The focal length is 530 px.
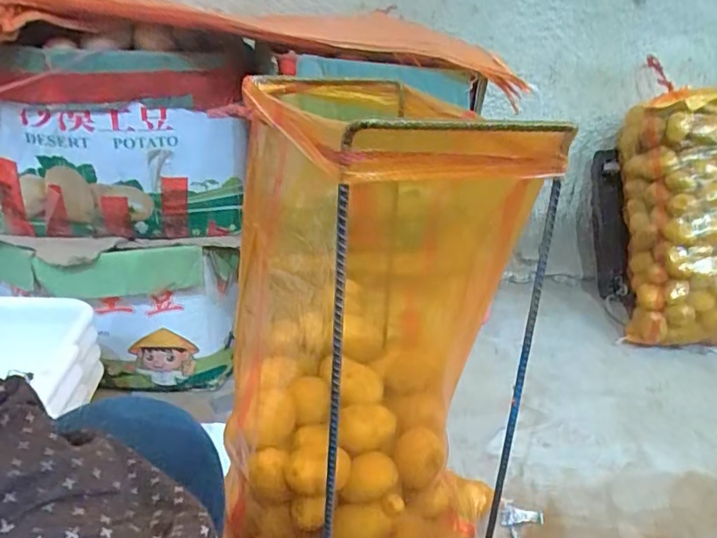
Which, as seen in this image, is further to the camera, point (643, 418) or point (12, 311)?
point (643, 418)

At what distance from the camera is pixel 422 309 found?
3.427 ft

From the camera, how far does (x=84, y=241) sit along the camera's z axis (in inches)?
34.69

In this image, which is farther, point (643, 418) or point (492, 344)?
point (492, 344)

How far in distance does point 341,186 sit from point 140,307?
2.315 ft

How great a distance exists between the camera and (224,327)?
3.419 ft

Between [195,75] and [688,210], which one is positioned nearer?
[195,75]

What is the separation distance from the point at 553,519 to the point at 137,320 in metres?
0.792

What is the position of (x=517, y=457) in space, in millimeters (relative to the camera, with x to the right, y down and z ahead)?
(298, 352, 983)

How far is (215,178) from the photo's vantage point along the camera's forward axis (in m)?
0.894

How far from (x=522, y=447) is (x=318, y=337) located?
1.762 feet

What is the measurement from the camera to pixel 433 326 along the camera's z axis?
1048mm

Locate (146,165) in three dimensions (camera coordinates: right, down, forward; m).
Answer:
(-0.325, -0.160, 0.836)

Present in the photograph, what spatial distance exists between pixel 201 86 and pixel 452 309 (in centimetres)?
58.9

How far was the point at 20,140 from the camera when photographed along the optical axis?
78.0 centimetres

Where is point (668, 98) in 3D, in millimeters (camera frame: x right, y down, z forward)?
(844, -464, 1412)

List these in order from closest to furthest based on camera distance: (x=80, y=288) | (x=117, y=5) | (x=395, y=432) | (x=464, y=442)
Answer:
(x=395, y=432)
(x=117, y=5)
(x=80, y=288)
(x=464, y=442)

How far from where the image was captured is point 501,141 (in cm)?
37.9

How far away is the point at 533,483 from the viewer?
93.1cm

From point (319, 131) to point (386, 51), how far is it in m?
0.448

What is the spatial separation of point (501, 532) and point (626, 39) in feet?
4.329

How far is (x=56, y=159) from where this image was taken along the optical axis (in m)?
0.799

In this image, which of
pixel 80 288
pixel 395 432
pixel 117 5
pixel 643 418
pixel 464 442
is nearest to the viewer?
pixel 395 432
